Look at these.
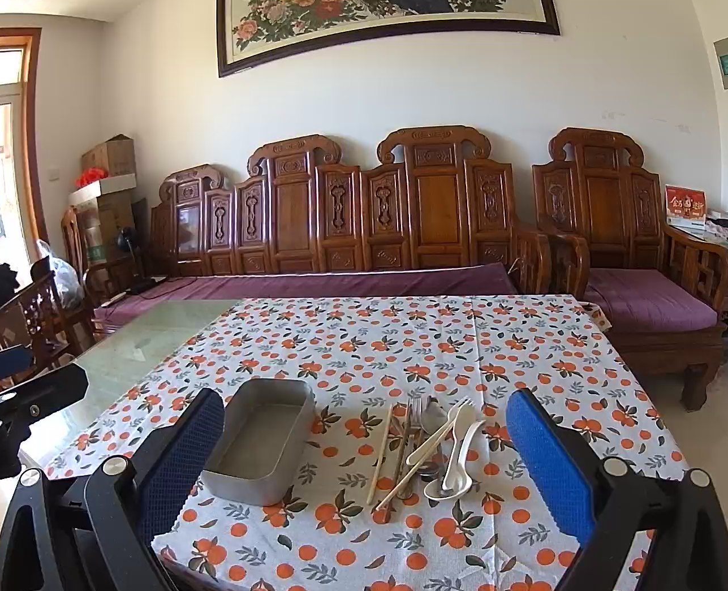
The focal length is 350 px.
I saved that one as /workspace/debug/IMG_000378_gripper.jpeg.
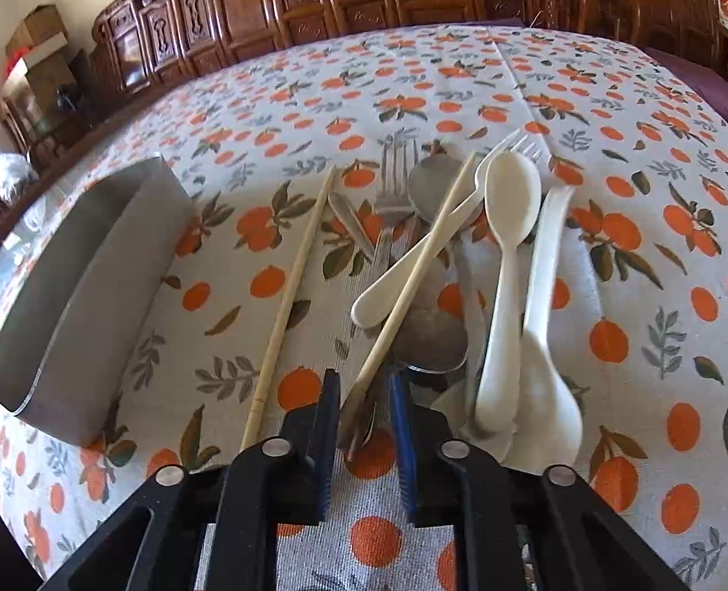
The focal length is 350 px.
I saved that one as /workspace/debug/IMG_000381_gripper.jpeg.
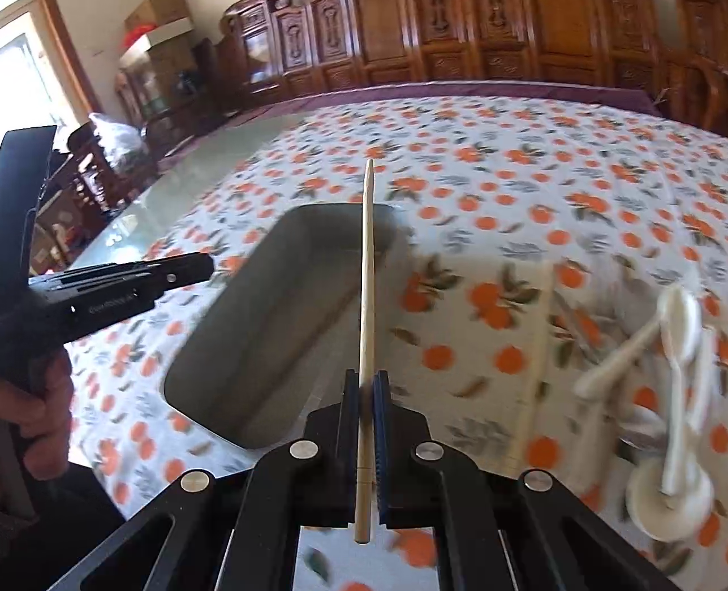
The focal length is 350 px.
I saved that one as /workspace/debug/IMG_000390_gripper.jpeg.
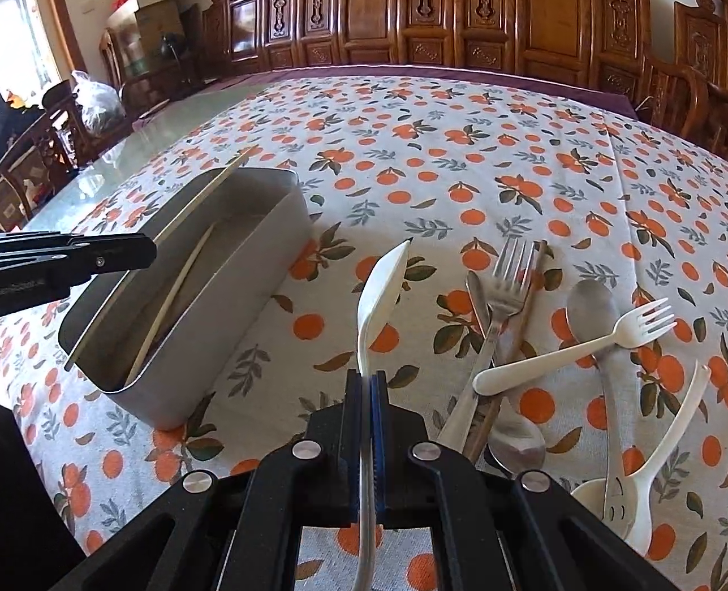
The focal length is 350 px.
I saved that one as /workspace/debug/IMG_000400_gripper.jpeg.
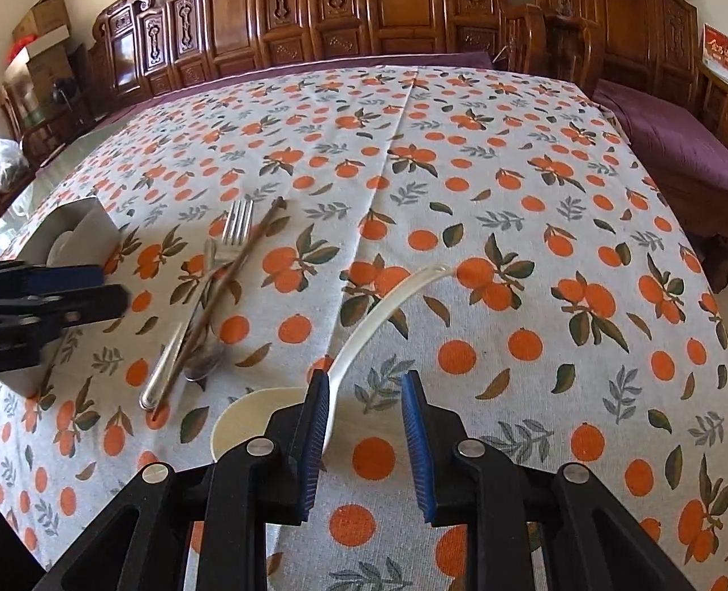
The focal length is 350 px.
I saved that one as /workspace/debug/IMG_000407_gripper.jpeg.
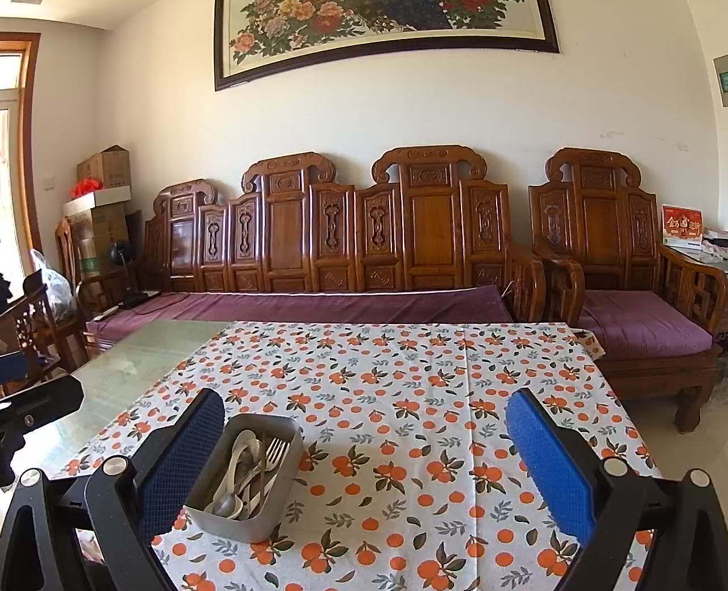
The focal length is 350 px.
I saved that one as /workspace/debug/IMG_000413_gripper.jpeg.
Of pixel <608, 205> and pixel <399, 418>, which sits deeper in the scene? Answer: Pixel <608, 205>.
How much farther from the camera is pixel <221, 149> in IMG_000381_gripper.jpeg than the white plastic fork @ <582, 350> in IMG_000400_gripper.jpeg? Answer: 13.8 cm.
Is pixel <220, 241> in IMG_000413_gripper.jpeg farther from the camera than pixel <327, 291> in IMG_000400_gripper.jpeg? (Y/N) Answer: Y.
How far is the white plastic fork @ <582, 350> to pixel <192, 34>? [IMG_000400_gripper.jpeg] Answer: 233.9 cm.
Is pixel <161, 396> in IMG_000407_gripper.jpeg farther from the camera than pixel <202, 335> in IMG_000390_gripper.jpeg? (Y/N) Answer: N.
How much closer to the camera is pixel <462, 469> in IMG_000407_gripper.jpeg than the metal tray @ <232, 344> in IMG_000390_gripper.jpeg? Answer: 19.2 cm.
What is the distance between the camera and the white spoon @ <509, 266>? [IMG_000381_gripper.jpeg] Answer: 14.5 cm.
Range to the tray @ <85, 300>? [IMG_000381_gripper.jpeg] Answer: 14.5 cm.
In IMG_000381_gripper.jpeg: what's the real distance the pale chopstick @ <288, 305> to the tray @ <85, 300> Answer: 11.7 cm.
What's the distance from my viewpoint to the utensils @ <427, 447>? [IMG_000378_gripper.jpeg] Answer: 42.5 cm.
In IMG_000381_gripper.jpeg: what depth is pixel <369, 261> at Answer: 17.7 cm.
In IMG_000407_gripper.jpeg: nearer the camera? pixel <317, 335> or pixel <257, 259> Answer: Pixel <317, 335>.
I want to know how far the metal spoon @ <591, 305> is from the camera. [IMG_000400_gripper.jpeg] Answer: 19.2 cm.
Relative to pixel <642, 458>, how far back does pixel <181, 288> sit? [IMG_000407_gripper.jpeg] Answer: 11.6 cm.
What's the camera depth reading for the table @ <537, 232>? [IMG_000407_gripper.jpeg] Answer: 23.7 cm.
